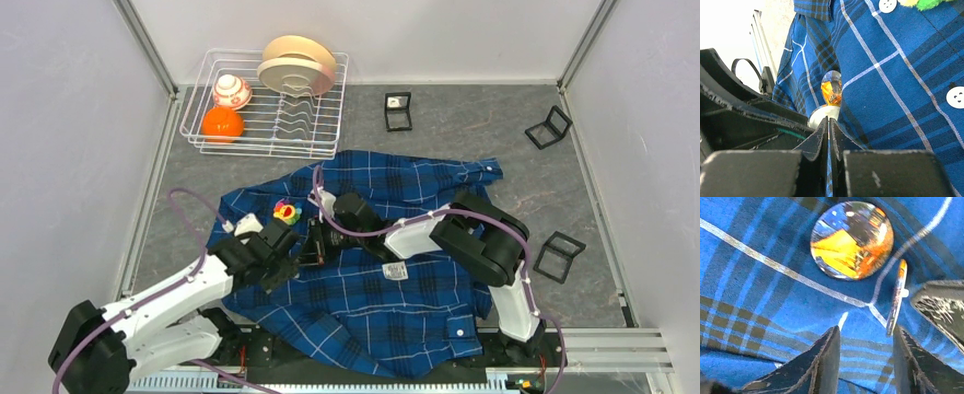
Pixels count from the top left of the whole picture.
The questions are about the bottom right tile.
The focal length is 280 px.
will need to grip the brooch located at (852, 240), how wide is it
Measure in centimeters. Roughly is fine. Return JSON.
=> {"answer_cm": 4}
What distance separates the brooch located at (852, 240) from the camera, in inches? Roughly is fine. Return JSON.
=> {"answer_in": 6}
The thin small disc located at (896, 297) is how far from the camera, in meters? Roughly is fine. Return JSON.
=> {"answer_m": 0.15}
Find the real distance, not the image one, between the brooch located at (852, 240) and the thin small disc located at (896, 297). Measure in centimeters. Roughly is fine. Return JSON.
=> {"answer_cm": 4}
